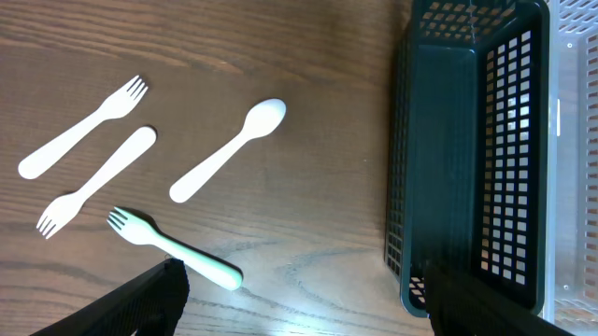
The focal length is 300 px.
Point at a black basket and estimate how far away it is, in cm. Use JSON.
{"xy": [465, 219], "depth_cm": 34.7}
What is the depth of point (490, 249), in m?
0.320
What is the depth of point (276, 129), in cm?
34.0
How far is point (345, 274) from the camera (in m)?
0.339
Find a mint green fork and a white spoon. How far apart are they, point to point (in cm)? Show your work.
Mint green fork: pixel (134, 229), depth ≈ 31.7 cm
White spoon: pixel (266, 113), depth ≈ 33.4 cm
Offset in the image plane ≈ 18.6 cm
Depth offset = 33.4 - 31.7 = 1.7 cm
Distance = √(offset in the image plane² + depth offset²) = √(18.6² + 1.7²) = 18.7 cm
